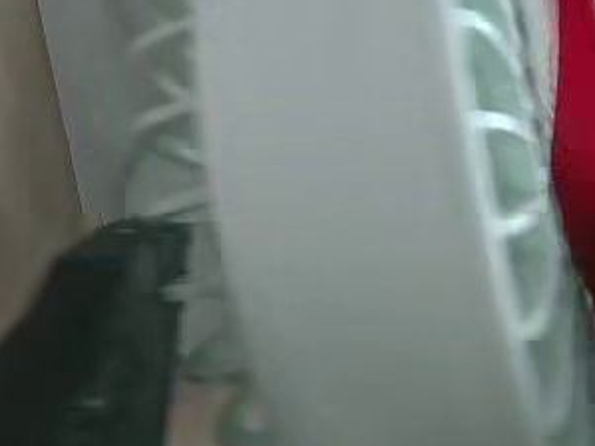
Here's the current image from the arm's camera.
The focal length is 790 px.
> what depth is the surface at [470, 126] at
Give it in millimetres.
65 mm
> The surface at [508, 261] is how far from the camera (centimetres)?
6.7 cm
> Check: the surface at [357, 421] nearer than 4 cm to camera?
No
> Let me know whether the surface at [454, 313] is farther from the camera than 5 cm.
Yes
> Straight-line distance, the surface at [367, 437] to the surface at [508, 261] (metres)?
0.020 m
